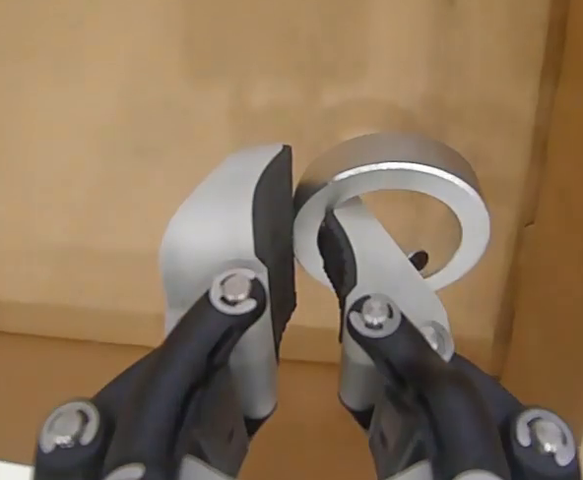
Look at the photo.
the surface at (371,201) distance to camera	18 centimeters
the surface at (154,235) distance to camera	21 centimeters
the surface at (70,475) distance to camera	7 centimeters
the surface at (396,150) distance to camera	12 centimeters
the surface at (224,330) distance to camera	9 centimeters
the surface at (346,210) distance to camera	13 centimeters
